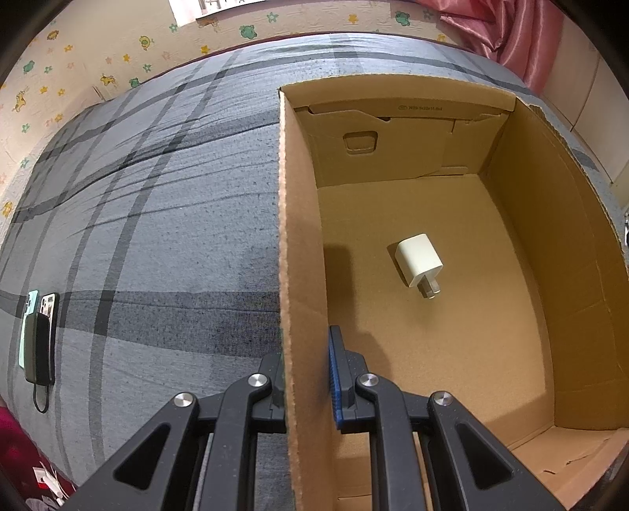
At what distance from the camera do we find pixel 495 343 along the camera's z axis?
0.151 metres

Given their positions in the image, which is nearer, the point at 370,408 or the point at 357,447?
the point at 370,408

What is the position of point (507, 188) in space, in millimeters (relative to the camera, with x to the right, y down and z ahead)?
(206, -87, 180)

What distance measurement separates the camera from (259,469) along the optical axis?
5.26 inches

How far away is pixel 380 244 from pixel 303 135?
108mm

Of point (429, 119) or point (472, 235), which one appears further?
point (472, 235)

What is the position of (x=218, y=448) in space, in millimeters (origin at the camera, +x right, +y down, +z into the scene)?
(-24, 47, 49)

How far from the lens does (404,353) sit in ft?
0.535

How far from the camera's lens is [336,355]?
96mm

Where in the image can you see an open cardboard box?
[570, 275]

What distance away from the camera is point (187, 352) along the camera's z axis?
0.582 ft

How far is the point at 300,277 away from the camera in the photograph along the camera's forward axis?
0.092 metres

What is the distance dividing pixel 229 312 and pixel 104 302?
0.173 meters

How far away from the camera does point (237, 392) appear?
0.239 ft

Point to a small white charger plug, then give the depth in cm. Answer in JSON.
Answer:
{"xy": [419, 261], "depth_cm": 16.1}

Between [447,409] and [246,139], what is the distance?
34.7cm

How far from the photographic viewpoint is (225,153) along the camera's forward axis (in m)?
0.282

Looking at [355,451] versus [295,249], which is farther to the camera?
[355,451]

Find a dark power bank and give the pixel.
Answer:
(39, 334)

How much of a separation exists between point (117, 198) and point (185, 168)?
0.136 meters
